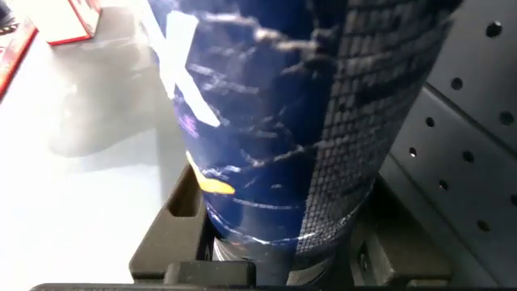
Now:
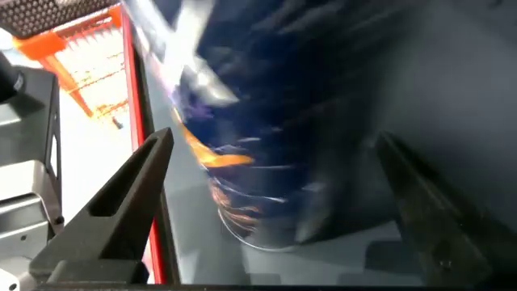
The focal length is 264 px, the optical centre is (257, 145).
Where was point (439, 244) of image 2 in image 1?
on the gripper
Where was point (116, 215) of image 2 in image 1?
on the gripper
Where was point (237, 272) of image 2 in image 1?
out of view
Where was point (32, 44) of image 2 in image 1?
out of view
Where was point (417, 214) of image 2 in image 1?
on the gripper
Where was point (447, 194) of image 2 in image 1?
on the gripper
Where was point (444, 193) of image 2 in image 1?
on the gripper
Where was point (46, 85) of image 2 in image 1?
out of view
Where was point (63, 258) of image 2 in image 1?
on the gripper
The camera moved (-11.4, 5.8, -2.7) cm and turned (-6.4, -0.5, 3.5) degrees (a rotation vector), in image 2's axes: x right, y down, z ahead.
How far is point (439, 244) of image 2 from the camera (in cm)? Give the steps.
Match in image 1: it moves with the camera, so can't triangulate
Depth by eye ≈ 8.0 cm
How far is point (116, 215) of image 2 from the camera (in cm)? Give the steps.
Match in image 1: it moves with the camera, so can't triangulate
Depth by eye ≈ 7.7 cm
